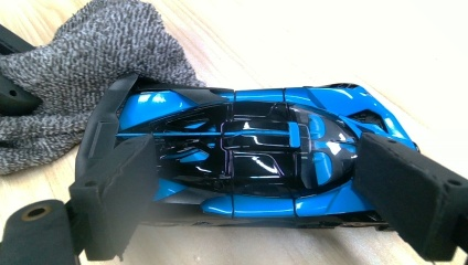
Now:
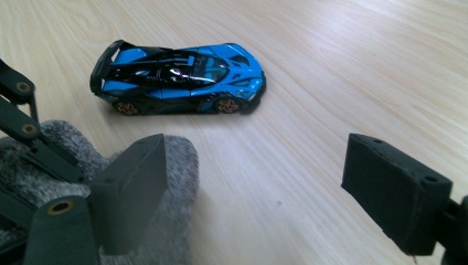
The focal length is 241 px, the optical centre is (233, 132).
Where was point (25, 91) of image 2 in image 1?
moved
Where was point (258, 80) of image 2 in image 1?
hidden
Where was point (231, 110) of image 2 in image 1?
[363, 225]
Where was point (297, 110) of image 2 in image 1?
out of view
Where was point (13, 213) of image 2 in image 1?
on the gripper
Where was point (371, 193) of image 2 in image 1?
on the gripper
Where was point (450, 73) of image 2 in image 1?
out of view
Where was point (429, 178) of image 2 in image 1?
on the gripper
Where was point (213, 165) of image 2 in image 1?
out of view
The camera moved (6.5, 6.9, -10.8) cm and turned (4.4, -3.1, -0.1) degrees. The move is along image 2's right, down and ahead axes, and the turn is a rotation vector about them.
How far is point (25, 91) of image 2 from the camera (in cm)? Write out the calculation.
Same point in image 1: it moved, so can't triangulate
Estimated depth ≈ 13.3 cm
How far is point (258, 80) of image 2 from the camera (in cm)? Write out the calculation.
Same point in image 1: hidden, so can't triangulate
Estimated depth ≈ 21.0 cm
